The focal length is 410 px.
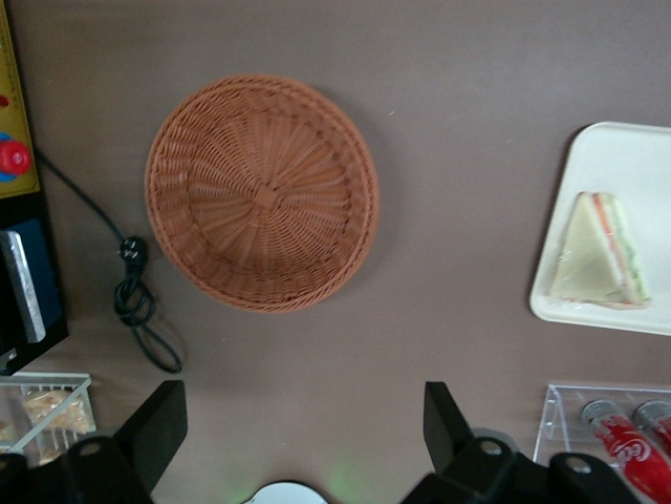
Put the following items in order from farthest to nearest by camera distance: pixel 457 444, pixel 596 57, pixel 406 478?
pixel 406 478 > pixel 596 57 > pixel 457 444

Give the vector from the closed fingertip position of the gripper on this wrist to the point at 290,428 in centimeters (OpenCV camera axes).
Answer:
(-6.7, 23.2, 50.9)

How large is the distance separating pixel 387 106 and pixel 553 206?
0.251 m

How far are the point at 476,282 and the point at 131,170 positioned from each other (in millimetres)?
502

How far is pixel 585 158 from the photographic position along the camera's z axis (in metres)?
0.500

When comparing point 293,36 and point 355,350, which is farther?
point 355,350

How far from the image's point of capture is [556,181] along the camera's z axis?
0.516 meters

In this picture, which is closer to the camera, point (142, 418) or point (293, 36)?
point (142, 418)

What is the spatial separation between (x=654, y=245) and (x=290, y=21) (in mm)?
543

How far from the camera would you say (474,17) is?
1.533 feet

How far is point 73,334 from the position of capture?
25.43 inches

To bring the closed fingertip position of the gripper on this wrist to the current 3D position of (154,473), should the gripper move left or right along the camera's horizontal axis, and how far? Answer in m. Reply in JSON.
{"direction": "left", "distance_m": 0.044}

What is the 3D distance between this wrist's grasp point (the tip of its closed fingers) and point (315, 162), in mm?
396

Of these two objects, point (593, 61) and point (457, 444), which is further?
point (593, 61)

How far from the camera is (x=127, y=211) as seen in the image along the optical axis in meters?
0.575

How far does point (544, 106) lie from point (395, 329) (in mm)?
350

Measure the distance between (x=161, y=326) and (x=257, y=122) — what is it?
0.347 metres

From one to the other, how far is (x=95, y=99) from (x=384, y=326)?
49.8 centimetres

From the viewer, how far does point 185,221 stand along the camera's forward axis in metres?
0.549

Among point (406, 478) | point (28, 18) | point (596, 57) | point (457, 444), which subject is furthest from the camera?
point (406, 478)

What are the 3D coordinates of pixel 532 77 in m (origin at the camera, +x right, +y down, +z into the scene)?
(0.231, -0.215, 0.482)

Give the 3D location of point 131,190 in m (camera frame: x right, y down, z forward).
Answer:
(-0.289, -0.093, 0.565)

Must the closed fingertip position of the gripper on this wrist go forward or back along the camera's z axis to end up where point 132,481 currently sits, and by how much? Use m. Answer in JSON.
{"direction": "back", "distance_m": 0.077}

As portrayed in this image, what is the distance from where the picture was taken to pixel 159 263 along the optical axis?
59.6 cm

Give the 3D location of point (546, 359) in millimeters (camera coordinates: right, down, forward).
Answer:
(307, 150, 595)

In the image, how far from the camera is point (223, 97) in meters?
0.475

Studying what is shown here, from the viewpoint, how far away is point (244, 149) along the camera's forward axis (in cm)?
52.1
